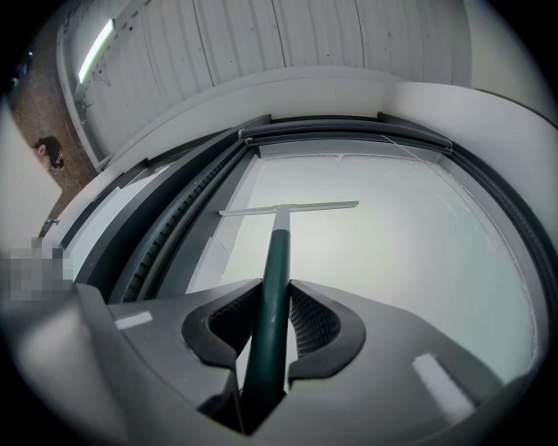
Checking: how far is the spot at pixel [323, 299] from my camera right now? A rough figure will do.
0.07 metres
Checking: how far is the spot at pixel [258, 254] from my camera right now? A rough figure will do.
0.19 metres
Can you tell how far the spot at pixel [323, 107] is from the camera? A rough figure will do.
0.80 metres
